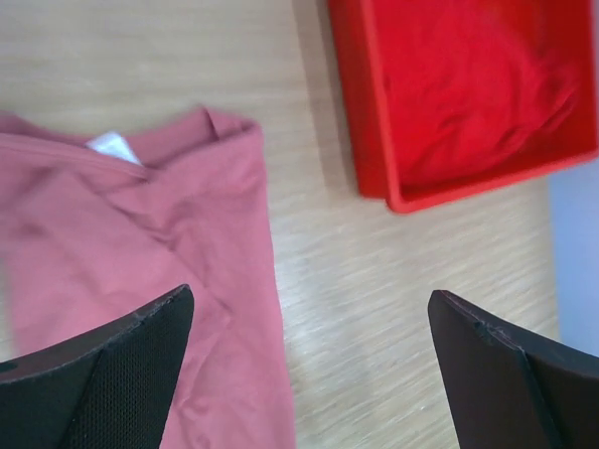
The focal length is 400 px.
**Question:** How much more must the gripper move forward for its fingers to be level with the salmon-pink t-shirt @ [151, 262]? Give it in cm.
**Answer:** Around 14 cm forward.

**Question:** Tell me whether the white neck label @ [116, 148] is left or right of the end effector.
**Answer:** Left, that's it.

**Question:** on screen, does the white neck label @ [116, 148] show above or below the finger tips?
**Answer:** The white neck label @ [116, 148] appears above the finger tips in the 2D image.

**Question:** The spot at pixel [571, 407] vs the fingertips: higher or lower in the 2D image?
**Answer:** In the 2D image, the spot at pixel [571, 407] appears lower than the fingertips.

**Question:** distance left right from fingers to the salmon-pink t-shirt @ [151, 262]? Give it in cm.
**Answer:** 15 cm to the left, more or less.

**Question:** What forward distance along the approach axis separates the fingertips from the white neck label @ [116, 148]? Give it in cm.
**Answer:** Around 20 cm forward.

